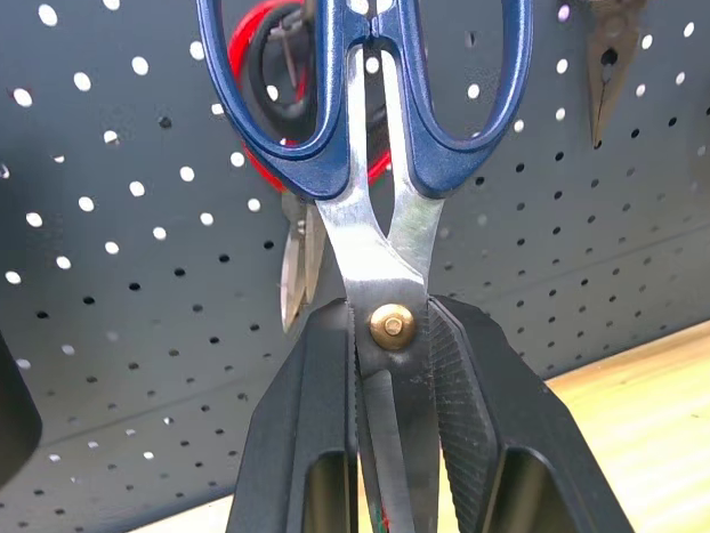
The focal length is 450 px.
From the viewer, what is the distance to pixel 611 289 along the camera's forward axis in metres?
0.312

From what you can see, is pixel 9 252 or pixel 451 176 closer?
pixel 451 176

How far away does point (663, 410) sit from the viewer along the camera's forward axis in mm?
306

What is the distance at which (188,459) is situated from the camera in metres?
0.310

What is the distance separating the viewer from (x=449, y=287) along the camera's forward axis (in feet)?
0.912

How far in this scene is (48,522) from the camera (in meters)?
0.313

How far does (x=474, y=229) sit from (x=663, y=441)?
19.2 cm

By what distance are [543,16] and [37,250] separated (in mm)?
264

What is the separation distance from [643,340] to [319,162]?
0.356 metres

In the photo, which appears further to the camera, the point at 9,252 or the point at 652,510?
the point at 652,510

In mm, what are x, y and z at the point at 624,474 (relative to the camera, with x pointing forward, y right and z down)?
(276, 169, 130)

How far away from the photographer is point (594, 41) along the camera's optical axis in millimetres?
217

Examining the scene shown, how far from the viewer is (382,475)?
3.94 inches

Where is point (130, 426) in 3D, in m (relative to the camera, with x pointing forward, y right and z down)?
(0.285, -0.144, 0.103)

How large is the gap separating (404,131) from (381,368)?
54mm

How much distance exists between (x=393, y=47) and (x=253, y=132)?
0.038 m

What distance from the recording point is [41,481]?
0.293m

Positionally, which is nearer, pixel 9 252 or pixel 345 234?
pixel 345 234

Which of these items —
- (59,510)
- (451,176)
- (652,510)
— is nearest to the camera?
(451,176)

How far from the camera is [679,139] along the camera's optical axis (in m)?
0.259

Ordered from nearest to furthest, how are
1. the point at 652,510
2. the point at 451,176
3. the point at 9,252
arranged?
the point at 451,176, the point at 9,252, the point at 652,510

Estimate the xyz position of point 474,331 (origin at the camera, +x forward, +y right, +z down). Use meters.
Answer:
(0.083, 0.022, 0.012)

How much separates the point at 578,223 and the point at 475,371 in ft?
0.779
